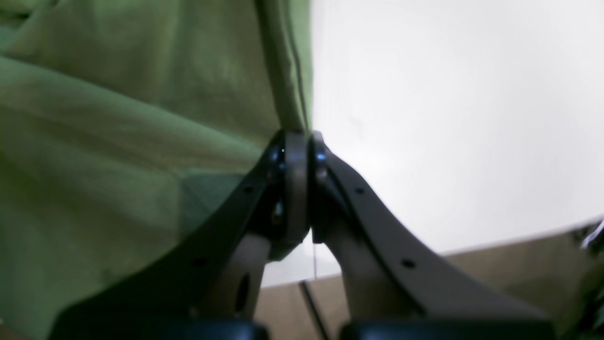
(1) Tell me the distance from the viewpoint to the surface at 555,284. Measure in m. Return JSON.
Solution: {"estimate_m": 1.45}
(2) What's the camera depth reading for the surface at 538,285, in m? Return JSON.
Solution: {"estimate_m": 1.42}
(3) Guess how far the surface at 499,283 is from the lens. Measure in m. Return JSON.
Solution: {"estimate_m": 1.33}
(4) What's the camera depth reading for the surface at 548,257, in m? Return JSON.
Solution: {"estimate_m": 1.38}
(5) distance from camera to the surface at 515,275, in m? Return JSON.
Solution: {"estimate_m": 1.35}
